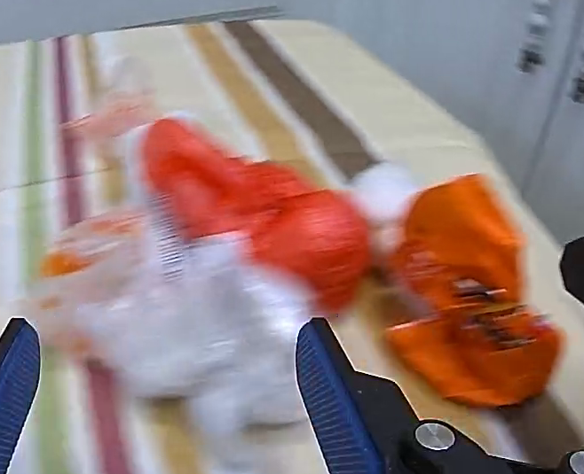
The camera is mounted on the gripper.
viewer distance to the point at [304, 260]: 19.1 centimeters
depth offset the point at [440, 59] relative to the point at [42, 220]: 46.1 centimeters
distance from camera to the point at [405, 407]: 9.3 centimeters
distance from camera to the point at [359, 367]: 20.1 centimeters
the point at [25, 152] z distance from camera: 27.3 centimeters
